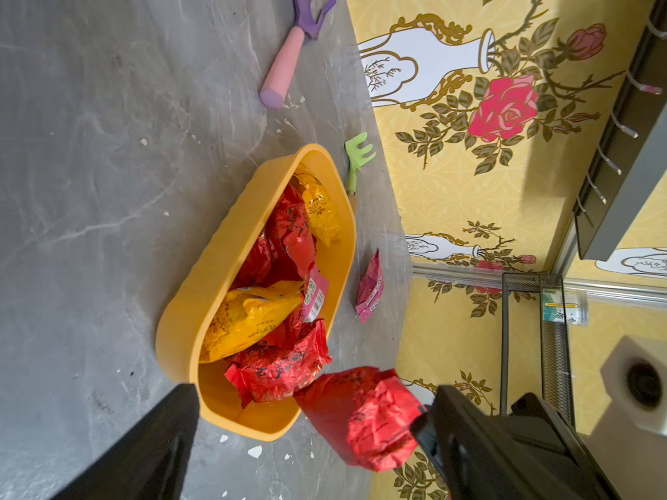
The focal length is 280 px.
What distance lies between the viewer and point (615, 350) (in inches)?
6.48

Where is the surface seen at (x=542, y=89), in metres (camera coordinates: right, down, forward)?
(0.358, -0.261, 0.507)

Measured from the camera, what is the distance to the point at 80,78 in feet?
0.50

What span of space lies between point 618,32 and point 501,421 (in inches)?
21.64

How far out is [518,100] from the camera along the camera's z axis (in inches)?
20.93

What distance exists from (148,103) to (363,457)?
0.26 metres

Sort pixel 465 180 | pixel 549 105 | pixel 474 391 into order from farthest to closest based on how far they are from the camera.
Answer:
pixel 474 391
pixel 465 180
pixel 549 105

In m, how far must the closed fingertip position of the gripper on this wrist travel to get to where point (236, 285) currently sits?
0.13

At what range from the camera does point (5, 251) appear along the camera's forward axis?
131mm

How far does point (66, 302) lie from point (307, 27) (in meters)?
0.37

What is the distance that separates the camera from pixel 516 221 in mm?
767

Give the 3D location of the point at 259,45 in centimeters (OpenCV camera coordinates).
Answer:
(-7.9, -20.1, 28.2)

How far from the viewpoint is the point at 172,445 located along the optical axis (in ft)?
0.27

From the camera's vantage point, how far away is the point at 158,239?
203 mm

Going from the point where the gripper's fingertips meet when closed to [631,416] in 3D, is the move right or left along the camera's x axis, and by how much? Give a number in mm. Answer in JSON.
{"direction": "right", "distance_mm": 154}

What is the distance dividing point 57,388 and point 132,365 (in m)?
0.04

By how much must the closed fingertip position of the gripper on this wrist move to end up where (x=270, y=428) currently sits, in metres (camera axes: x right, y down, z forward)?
(-0.048, 0.098, 0.148)

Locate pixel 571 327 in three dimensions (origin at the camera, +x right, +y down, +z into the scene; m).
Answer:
(0.645, 0.197, 0.827)

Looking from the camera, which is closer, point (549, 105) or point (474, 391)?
point (549, 105)

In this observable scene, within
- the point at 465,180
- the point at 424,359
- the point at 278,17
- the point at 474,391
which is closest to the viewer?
the point at 278,17

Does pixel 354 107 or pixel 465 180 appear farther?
pixel 465 180

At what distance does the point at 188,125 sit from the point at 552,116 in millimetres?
620

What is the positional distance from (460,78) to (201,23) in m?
0.47

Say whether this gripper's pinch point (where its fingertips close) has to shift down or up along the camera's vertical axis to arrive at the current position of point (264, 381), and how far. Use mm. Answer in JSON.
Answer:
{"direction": "down", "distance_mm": 60}

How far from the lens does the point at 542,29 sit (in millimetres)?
443

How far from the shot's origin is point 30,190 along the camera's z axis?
0.14m

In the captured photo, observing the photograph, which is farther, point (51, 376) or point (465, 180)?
point (465, 180)
